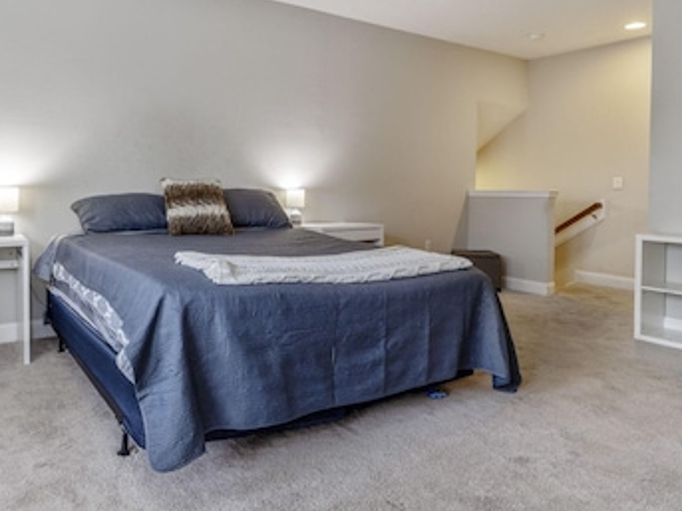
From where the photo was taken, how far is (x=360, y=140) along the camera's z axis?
4794mm

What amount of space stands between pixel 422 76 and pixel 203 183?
288 centimetres

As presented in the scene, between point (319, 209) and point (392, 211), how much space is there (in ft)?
2.96

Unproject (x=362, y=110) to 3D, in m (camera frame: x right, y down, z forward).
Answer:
(0.16, -1.35, 4.76)

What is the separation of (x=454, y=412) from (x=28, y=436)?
1.78 m

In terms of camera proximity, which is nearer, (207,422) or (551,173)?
(207,422)

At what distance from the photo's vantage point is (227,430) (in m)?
1.76

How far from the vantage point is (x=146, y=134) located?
11.0 ft

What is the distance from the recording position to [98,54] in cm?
306

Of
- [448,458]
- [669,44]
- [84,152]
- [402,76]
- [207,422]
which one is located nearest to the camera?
[207,422]

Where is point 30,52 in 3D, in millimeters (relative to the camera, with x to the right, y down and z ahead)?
(-1937, -1269, 2779)

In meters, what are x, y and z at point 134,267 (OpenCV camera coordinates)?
(-0.84, 0.05, 1.94)

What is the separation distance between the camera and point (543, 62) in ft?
20.2

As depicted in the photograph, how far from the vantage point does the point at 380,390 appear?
2.14 meters

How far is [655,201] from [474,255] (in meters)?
1.53

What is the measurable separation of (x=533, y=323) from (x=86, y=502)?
3411 millimetres

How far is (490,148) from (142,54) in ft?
15.4

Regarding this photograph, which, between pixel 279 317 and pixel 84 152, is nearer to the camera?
pixel 279 317

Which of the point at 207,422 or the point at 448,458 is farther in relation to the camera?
the point at 448,458

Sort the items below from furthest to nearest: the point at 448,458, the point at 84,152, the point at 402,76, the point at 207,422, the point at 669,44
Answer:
the point at 402,76 → the point at 669,44 → the point at 84,152 → the point at 448,458 → the point at 207,422

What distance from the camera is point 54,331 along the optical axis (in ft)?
9.81

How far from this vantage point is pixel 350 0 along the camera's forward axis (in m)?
4.06

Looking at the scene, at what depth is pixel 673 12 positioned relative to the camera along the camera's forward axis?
3907 mm
